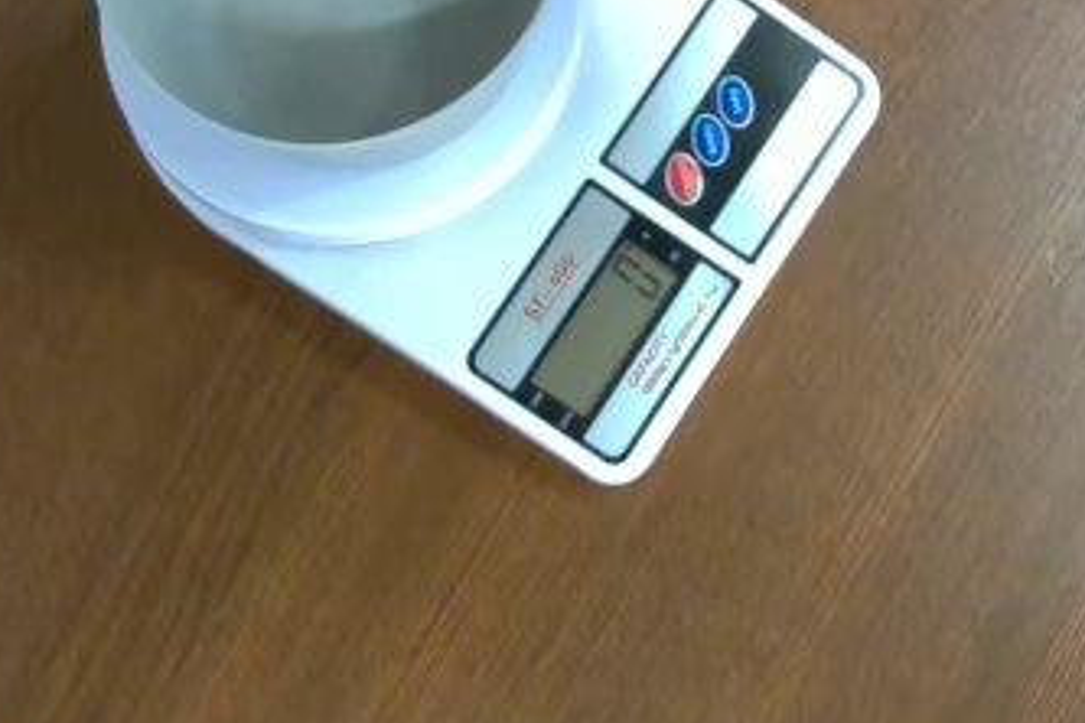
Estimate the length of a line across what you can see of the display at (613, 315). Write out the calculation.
Real size: about 5.2 cm
Endpoints: (557, 400), (653, 256)
Size in pixels = sqrt((653 - 557)^2 + (400 - 256)^2) = 173 px
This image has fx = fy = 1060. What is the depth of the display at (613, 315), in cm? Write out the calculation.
Depth = focal length * real size / size in pixels = 1060 * 5.2 / 173 = 31.9 cm
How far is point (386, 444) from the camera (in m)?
0.33
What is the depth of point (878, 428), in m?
0.33
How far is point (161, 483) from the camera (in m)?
0.33
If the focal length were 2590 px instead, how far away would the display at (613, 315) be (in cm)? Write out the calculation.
Depth = focal length * real size / size in pixels = 2590 * 5.2 / 173 = 77.8 cm
